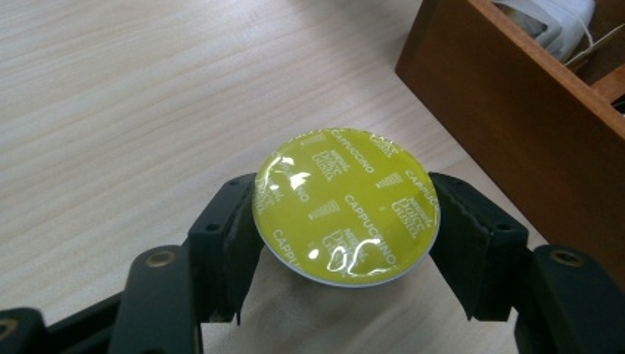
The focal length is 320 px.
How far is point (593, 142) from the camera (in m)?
0.095
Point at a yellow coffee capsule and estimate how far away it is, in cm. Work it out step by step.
Pixel: (348, 211)
Opposite edges: (254, 207), (438, 207)
Size in the image = 438 − 254 = 184 px
Real size ≈ 5.0 cm
Distance from the camera = focal length × real size / size in the image = 320 × 5.0 / 184 = 8.7 cm
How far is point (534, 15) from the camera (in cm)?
11.3
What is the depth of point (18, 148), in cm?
12.8
